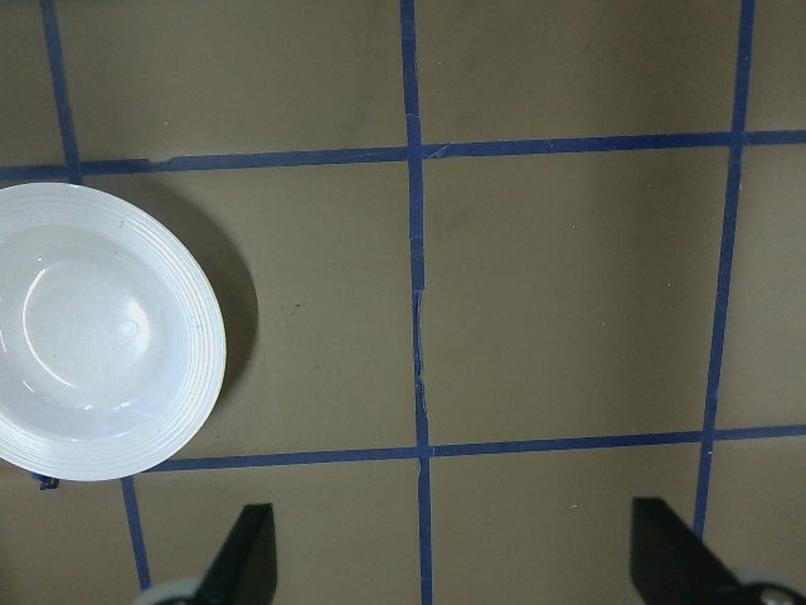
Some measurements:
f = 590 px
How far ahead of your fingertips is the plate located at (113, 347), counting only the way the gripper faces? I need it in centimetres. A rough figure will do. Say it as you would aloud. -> Twenty-eight centimetres.
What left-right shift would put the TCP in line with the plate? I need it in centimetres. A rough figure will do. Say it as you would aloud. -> Twenty-three centimetres to the left.
